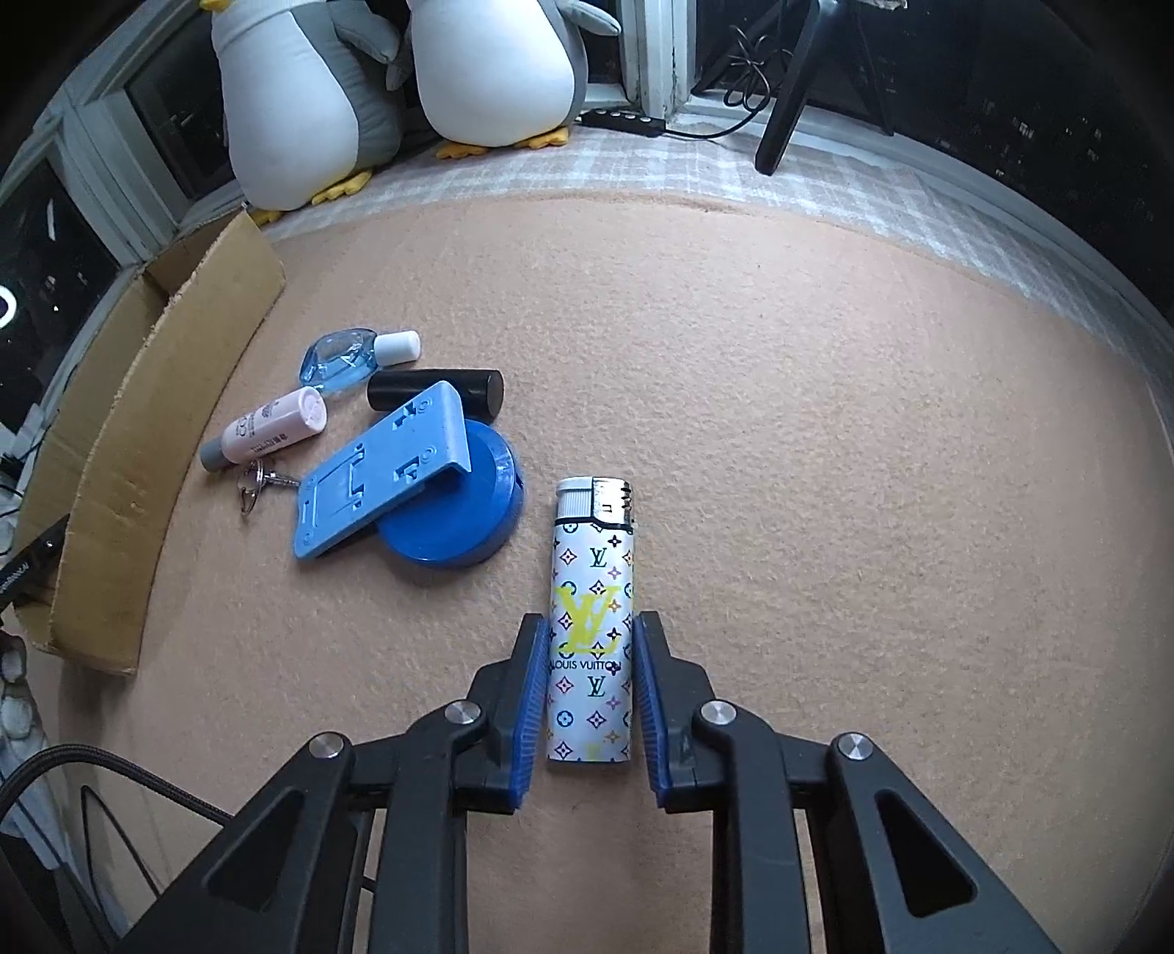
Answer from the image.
The real-world width of the lighter is close to 0.022 m.
In the depth comparison of the lighter and the blue case located at column 422, row 442, the closer one is the lighter.
The Euclidean distance from the pink bottle located at column 291, row 419 to the blue case located at column 422, row 442 measures 0.072 m.
